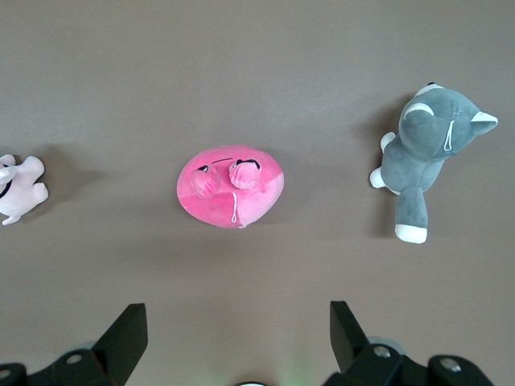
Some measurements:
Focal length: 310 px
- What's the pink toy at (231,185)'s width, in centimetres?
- 17.3 centimetres.
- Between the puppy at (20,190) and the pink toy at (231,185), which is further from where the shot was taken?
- The puppy.
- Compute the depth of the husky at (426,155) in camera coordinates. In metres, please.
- 0.507 metres.
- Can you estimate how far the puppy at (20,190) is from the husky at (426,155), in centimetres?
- 73.3 centimetres.
